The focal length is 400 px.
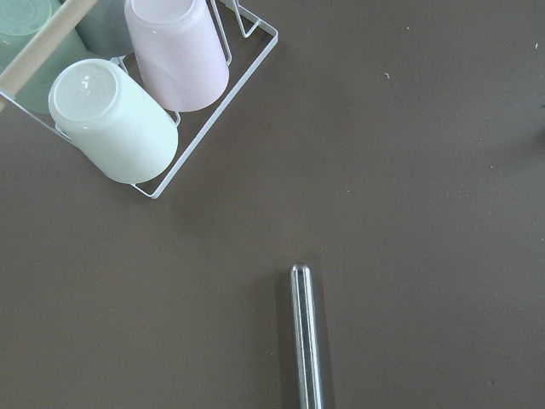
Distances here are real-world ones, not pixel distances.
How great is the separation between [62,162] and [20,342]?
7.35 inches

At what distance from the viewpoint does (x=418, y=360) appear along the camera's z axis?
0.391 metres

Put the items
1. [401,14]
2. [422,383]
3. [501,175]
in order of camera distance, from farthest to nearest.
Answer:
1. [401,14]
2. [501,175]
3. [422,383]

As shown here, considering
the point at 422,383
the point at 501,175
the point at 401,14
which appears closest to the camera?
the point at 422,383

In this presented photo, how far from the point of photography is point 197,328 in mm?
394

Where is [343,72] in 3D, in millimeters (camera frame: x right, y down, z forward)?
(78, -149, 438)

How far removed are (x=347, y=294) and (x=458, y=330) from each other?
0.116 metres

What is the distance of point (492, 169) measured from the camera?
422 mm

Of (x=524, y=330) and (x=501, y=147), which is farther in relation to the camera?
(x=501, y=147)

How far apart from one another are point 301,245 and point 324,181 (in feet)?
0.239

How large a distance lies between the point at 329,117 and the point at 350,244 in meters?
0.139

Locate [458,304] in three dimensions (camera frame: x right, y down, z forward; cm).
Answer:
(18.7, 9.9, 39.9)

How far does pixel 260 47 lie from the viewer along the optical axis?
441mm

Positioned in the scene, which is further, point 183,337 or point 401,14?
point 401,14

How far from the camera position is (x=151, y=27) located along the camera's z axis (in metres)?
0.271

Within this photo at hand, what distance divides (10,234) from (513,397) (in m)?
0.531

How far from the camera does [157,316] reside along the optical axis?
0.396 m

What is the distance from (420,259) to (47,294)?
38.0cm

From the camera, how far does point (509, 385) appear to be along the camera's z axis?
38.7 centimetres

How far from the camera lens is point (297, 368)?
1.241ft

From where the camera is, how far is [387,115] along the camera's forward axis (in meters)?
0.431

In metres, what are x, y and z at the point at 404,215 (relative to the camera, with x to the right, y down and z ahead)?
(0.137, 0.009, 0.414)
